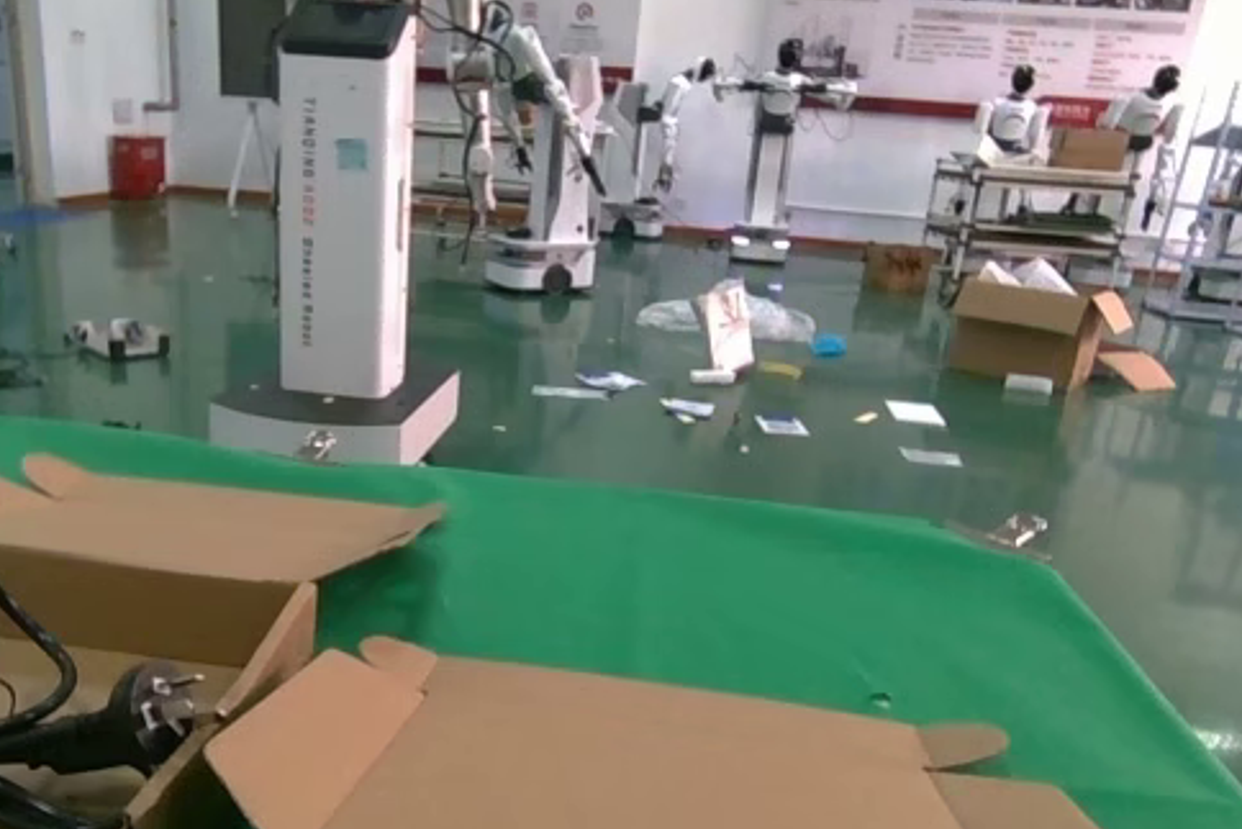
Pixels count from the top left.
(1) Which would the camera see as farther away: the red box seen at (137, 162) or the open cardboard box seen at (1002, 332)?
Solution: the red box
